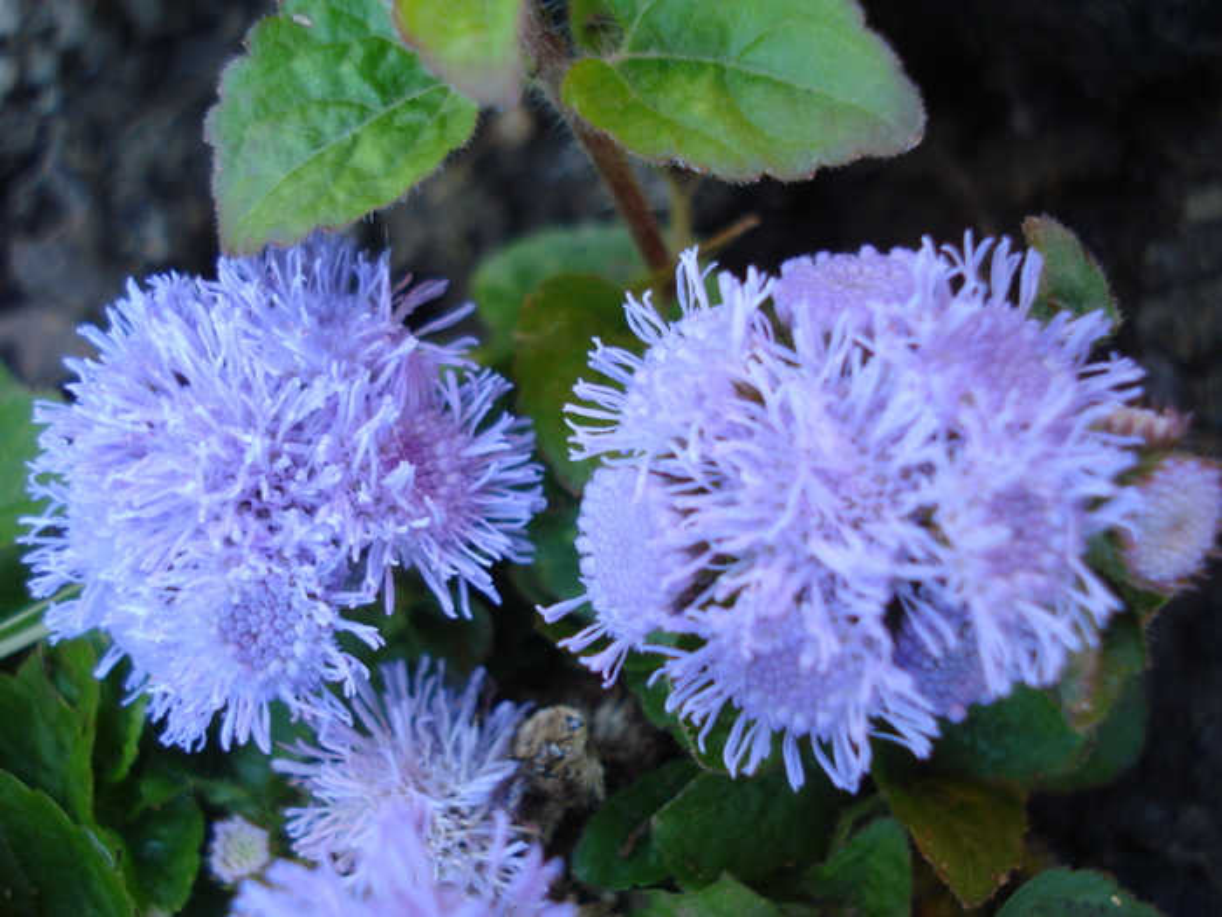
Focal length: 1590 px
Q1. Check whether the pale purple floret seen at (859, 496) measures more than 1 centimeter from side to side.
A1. Yes.

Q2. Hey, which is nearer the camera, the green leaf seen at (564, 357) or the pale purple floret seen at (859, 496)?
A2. Going with the pale purple floret.

